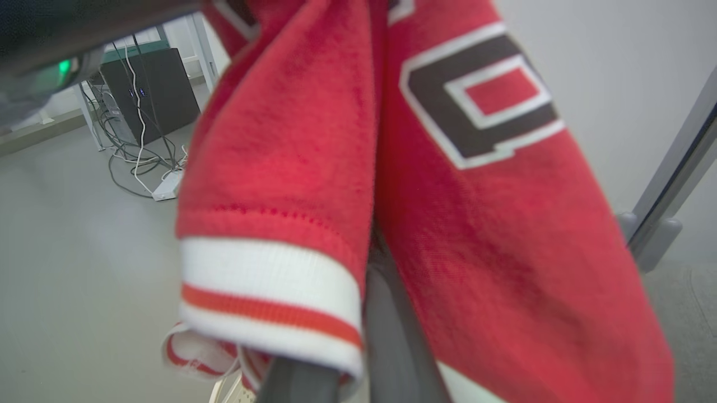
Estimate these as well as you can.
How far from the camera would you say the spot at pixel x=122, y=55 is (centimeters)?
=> ~128.2 cm.
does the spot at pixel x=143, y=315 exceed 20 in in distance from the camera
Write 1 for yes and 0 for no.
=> 1
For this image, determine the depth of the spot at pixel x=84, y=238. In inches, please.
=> ~36.4 in.
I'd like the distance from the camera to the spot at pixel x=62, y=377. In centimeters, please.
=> ~54.7 cm.
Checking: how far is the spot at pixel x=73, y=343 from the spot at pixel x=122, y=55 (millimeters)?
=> ~1331 mm.
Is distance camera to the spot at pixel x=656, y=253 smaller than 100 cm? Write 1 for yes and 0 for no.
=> 1
